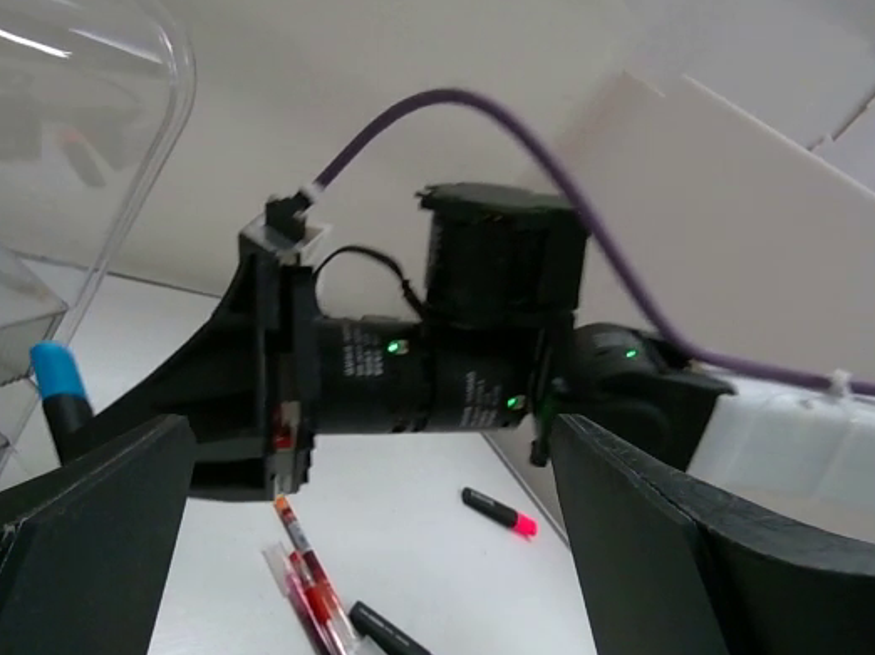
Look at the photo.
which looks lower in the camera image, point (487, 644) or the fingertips In the camera image, point (487, 644) appears lower than the fingertips.
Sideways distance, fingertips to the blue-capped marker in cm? Should be 13.4 centimetres to the left.
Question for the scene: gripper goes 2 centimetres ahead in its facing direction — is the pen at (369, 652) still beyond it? yes
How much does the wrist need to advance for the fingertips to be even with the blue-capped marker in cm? About 7.8 centimetres.
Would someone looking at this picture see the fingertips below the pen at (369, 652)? No.
